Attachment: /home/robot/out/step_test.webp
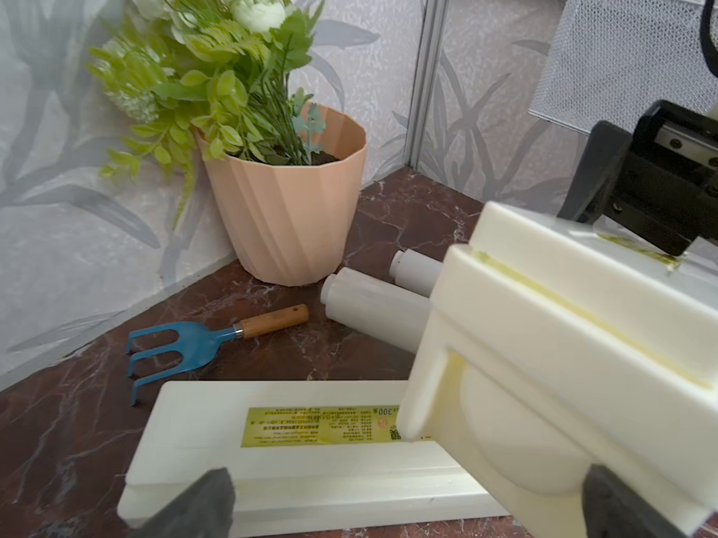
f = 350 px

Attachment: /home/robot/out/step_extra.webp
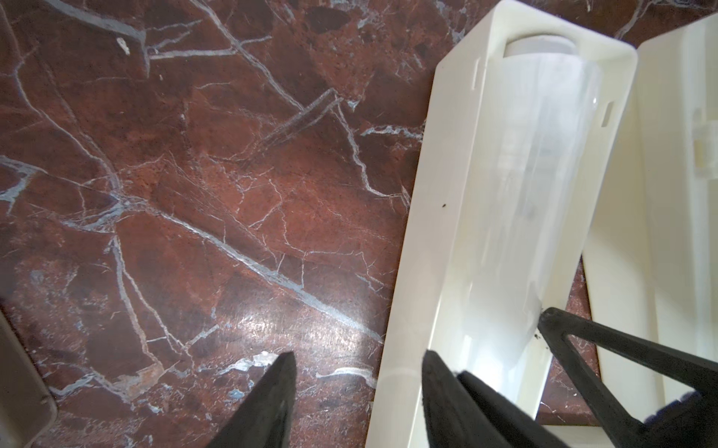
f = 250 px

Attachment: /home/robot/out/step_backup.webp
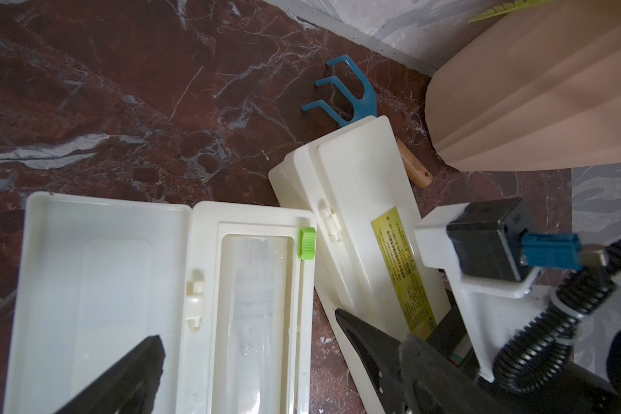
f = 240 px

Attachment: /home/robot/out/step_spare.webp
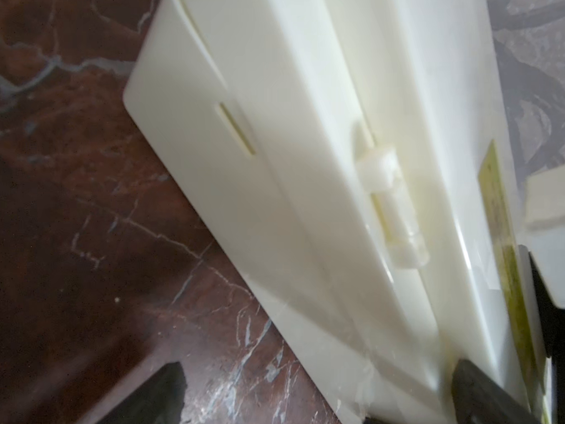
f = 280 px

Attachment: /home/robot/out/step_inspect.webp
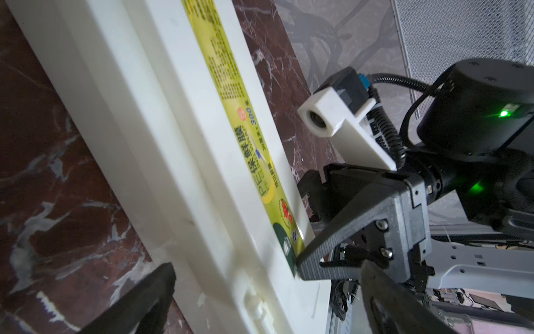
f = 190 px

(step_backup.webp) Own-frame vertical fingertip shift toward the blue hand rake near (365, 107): up
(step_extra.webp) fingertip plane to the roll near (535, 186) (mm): 66
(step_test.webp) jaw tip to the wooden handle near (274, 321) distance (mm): 375
